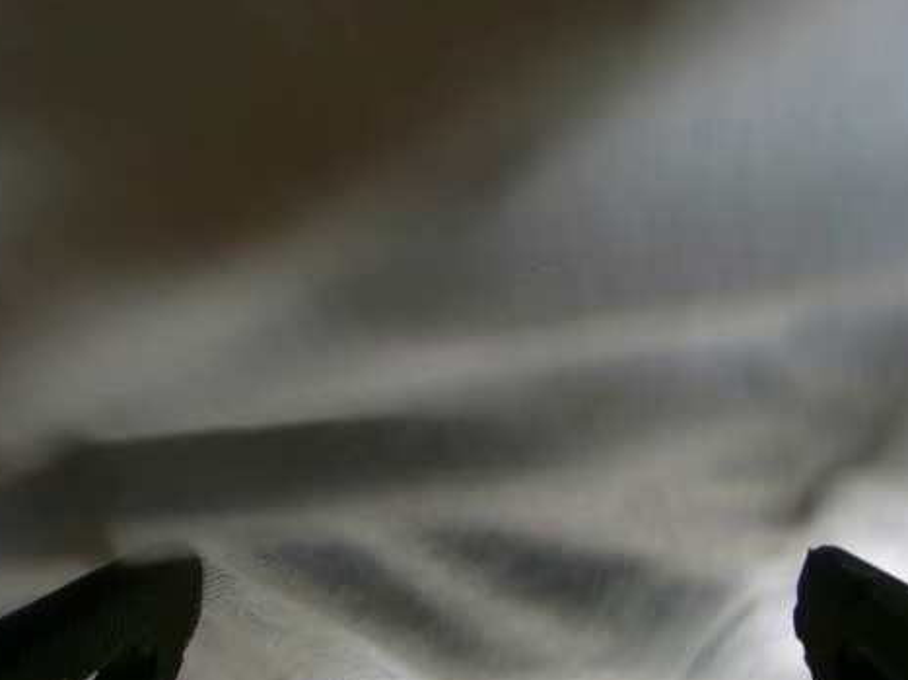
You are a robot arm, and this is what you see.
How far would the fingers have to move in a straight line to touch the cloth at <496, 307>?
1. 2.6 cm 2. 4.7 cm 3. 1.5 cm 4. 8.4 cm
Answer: 2
